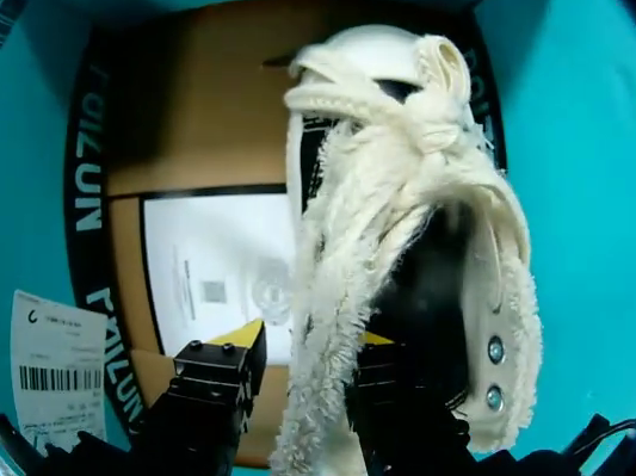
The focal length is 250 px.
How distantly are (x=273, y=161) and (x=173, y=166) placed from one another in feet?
0.203

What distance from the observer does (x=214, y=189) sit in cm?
13.3

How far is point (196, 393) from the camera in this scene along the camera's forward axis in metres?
0.064

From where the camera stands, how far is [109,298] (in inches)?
4.96

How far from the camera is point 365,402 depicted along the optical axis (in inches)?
2.59

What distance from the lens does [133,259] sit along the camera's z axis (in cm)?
13.6

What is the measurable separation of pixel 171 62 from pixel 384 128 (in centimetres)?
15.3

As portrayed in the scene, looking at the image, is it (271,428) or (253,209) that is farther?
(271,428)

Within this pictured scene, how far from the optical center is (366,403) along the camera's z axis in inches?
2.58

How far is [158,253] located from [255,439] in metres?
0.169

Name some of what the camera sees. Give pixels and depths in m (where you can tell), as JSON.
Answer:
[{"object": "knotted laces", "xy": [396, 128]}, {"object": "barcode label", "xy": [63, 371]}, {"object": "printed sheet", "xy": [218, 272], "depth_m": 0.140}]

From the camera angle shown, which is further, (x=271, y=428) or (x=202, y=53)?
(x=271, y=428)

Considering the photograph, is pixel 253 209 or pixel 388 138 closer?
pixel 388 138

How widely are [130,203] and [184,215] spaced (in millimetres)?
43

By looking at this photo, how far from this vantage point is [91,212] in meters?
0.111

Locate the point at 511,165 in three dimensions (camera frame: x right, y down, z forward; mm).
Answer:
(108, -39, 106)

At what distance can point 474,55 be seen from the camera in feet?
0.360

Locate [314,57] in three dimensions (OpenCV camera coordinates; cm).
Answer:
(0.0, -6.6, 7.6)
